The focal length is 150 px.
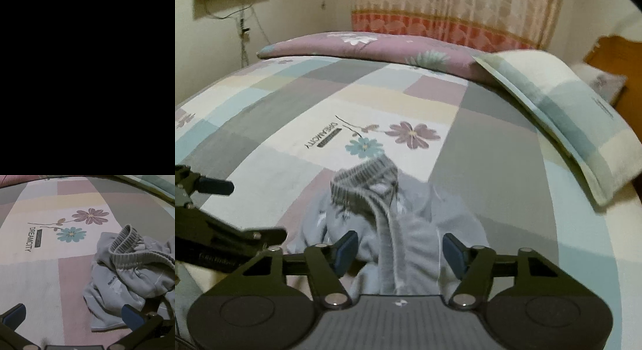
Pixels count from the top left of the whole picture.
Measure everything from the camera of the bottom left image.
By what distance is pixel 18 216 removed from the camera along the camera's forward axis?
1.395ft

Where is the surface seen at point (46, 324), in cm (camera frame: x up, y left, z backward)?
(-9.2, 6.0, -20.1)

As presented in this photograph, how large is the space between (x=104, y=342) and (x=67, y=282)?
0.12m

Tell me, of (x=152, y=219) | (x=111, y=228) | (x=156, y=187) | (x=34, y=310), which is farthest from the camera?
(x=156, y=187)

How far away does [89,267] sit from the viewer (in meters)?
0.28

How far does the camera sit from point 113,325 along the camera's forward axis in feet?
0.64

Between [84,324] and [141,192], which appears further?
[141,192]

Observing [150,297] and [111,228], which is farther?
[111,228]

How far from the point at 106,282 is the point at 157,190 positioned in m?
0.59

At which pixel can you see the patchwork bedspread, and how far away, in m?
[20,279], 0.255 m

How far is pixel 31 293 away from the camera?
236 mm

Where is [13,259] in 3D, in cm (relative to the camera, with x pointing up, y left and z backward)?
(0.8, 16.0, -29.0)

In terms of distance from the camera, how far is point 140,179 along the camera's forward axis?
609mm

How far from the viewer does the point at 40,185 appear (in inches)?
25.93

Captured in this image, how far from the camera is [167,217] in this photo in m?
0.46

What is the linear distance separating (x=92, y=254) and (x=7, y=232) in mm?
245

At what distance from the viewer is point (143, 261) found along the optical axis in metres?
0.20

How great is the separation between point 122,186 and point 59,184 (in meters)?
0.31
